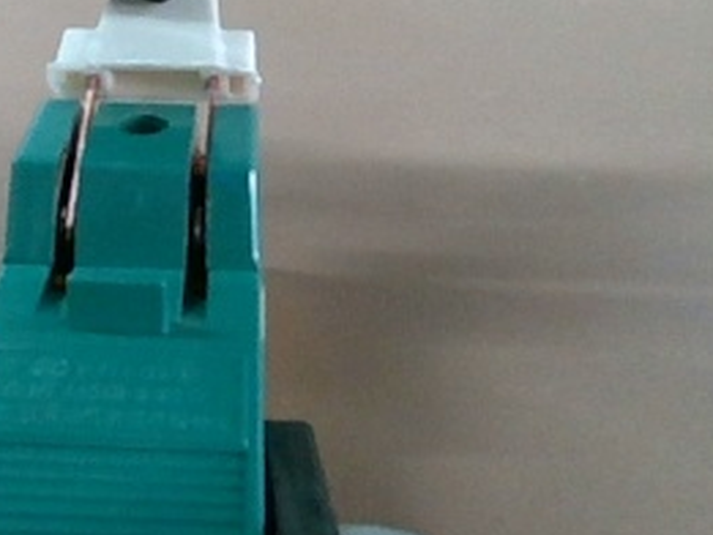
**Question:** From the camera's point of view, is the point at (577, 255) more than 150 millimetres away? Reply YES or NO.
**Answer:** YES

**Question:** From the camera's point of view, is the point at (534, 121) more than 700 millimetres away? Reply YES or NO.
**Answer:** NO

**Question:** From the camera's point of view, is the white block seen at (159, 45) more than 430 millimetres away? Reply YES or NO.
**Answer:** NO

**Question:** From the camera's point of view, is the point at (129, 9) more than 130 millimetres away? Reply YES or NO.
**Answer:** YES

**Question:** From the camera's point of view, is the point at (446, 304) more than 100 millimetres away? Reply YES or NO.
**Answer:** YES

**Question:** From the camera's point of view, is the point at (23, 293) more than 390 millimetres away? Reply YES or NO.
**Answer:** NO

